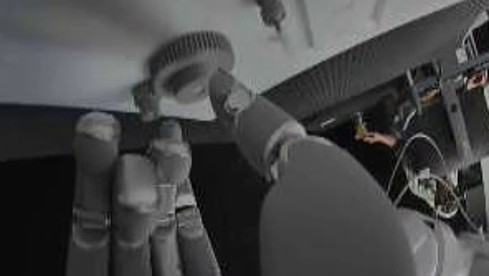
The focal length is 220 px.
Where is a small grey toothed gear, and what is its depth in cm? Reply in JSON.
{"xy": [182, 70], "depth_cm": 13.7}
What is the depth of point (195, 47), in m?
0.125
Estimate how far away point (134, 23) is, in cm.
9.9
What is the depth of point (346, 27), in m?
0.163
